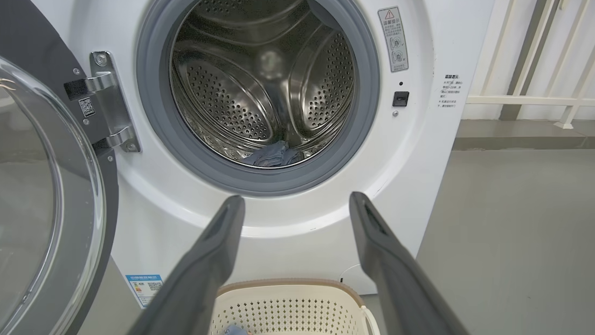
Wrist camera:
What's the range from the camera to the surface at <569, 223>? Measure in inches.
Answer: 30.6 inches.
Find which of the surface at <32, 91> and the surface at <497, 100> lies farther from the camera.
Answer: The surface at <497, 100>.
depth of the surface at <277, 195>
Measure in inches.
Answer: 17.4 inches.
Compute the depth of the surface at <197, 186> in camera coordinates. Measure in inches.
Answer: 16.5 inches.
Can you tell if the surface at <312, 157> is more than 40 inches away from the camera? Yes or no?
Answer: No.
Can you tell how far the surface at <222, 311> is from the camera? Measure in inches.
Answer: 18.6 inches.
